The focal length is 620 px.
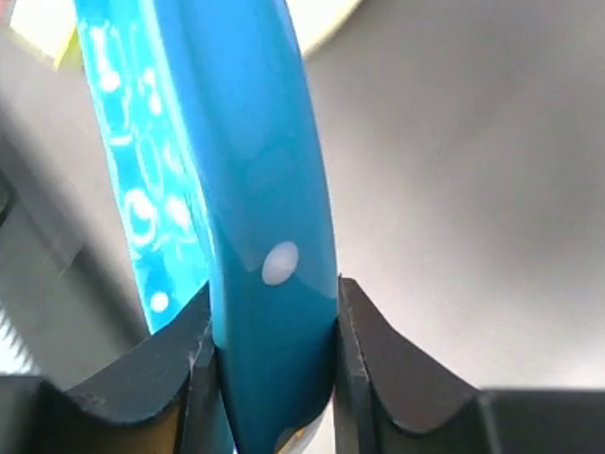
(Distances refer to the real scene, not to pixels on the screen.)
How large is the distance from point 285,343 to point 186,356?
0.73 inches

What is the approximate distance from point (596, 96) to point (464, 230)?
0.099m

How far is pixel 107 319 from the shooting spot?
0.495 m

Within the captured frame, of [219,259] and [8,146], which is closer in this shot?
[219,259]

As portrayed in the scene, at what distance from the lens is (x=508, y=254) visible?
342 mm

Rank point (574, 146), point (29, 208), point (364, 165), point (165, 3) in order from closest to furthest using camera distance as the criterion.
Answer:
point (165, 3) → point (574, 146) → point (364, 165) → point (29, 208)

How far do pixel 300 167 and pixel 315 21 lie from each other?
1.055 ft

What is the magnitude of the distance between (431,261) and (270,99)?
0.936 ft

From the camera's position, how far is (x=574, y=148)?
0.325 meters

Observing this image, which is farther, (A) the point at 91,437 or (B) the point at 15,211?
(B) the point at 15,211

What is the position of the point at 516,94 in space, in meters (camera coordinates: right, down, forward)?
(0.117, -0.073, 0.338)

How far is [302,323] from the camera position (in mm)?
105

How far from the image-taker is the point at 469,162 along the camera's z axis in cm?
35.1

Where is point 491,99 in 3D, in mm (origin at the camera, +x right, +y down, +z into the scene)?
(105, -71, 345)

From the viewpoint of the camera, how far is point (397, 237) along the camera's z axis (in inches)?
14.70

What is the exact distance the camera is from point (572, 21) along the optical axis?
322 millimetres

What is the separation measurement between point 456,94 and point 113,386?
1.025 ft

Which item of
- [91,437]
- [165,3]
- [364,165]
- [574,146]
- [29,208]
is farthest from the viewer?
[29,208]

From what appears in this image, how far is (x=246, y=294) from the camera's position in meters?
0.097

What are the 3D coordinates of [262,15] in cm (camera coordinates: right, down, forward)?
(-0.6, -3.1, 9.1)

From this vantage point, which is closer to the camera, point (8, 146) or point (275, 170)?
point (275, 170)

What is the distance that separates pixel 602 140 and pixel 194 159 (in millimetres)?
288

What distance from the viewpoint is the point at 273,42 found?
3.63 inches
